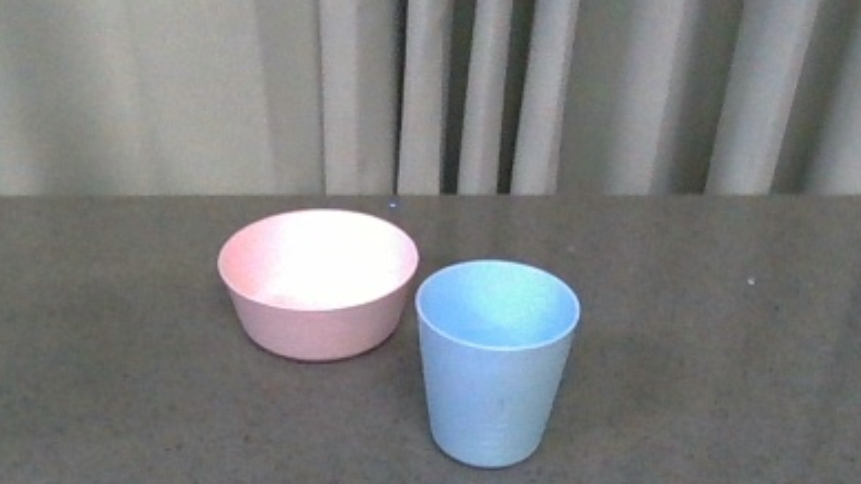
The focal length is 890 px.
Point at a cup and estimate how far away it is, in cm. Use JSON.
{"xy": [498, 320], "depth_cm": 45.9}
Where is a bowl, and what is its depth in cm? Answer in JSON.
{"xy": [316, 276], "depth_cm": 59.2}
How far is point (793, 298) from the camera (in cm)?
58.1
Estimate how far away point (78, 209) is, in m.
0.711
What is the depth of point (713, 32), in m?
0.665
